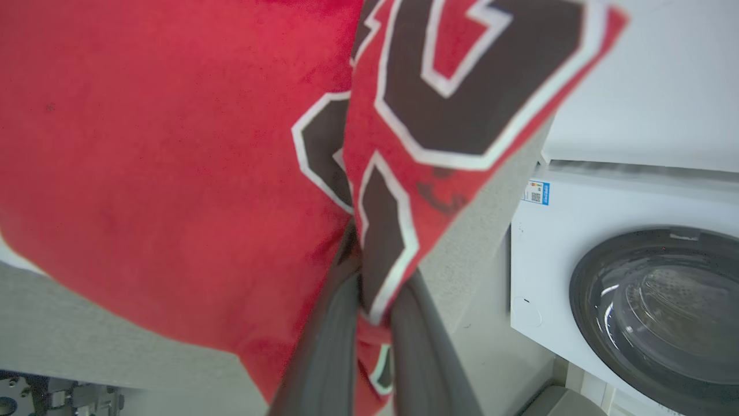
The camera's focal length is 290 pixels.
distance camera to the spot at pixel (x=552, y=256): 85.6 cm
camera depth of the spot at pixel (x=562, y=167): 84.6 cm
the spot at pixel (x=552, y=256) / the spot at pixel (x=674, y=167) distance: 36.8 cm
